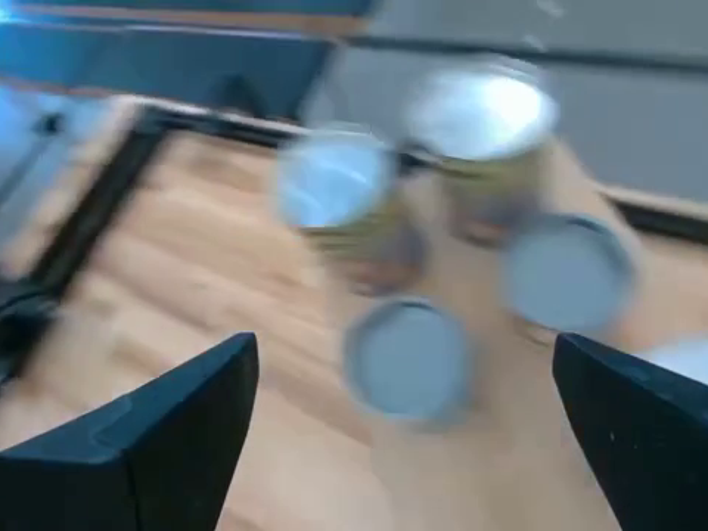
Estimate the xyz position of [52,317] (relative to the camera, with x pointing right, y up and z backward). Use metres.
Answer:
(-0.402, -0.070, -0.650)

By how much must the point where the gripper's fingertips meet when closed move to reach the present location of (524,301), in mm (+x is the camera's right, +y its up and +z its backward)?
(72, 1, -130)

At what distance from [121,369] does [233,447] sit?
552mm

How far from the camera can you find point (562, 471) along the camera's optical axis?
0.249 metres

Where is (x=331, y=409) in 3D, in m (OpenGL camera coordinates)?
(-0.022, -0.139, -0.464)

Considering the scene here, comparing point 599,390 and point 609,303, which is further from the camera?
point 609,303

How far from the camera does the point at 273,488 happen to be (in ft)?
1.478

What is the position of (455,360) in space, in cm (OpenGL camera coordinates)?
(5.0, -4.7, -23.8)

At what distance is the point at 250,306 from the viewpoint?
21.62 inches

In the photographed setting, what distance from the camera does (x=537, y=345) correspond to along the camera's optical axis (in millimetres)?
280

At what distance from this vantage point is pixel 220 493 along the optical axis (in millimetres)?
88

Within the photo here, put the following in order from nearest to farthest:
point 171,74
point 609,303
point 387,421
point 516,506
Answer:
1. point 609,303
2. point 516,506
3. point 387,421
4. point 171,74

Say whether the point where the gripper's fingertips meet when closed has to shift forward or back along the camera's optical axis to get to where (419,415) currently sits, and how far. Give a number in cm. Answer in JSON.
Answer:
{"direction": "forward", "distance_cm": 12.6}

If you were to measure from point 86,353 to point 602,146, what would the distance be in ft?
4.630

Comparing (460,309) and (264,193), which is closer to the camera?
(460,309)

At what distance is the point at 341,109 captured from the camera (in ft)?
6.008

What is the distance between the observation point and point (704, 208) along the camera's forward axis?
40.9 cm

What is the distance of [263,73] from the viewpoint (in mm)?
2088

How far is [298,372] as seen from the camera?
19.42 inches

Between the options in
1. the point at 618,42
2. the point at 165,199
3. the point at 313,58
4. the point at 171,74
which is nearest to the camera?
the point at 165,199

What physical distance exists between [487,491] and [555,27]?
180.0 centimetres

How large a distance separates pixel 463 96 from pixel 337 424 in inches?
12.69

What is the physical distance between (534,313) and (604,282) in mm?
36

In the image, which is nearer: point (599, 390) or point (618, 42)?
point (599, 390)

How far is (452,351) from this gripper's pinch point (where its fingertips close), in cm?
13.9

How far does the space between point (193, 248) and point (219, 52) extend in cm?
195.9

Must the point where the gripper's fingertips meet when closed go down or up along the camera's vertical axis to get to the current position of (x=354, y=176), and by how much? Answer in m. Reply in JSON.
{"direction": "up", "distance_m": 0.067}
